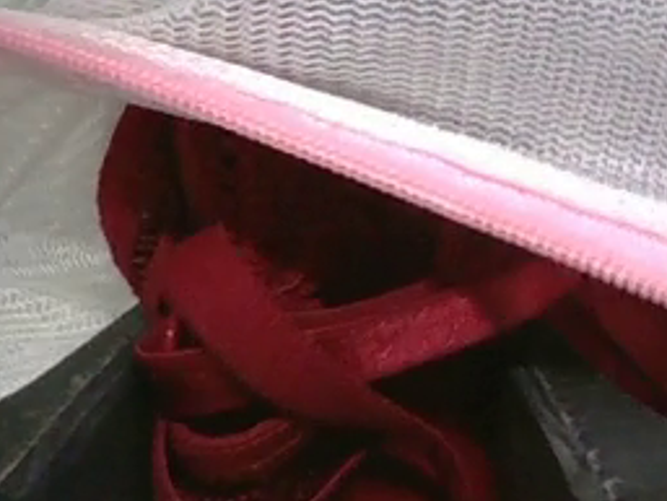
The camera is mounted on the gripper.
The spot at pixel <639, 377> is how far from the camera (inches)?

That's 5.0in.

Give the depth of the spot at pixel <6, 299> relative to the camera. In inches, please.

Close to 5.7in.

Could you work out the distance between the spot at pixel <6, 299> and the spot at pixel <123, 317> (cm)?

approx 1.8cm

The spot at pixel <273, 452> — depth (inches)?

Maybe 4.9in.

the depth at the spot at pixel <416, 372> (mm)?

Estimated at 124mm.

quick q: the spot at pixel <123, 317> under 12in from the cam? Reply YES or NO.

YES

